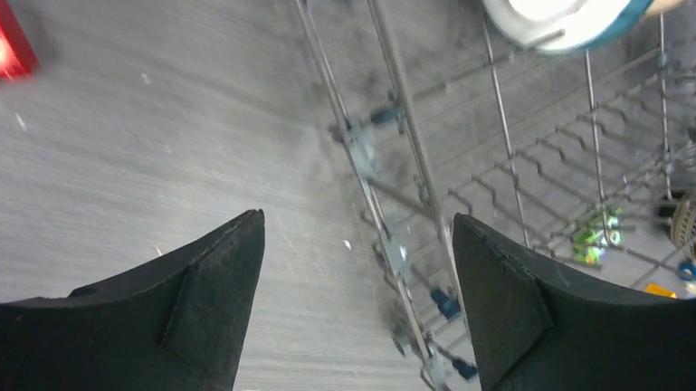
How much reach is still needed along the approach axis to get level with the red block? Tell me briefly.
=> Estimated 3.2 in.
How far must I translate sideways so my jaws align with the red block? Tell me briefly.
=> Just about 6.6 in to the left.
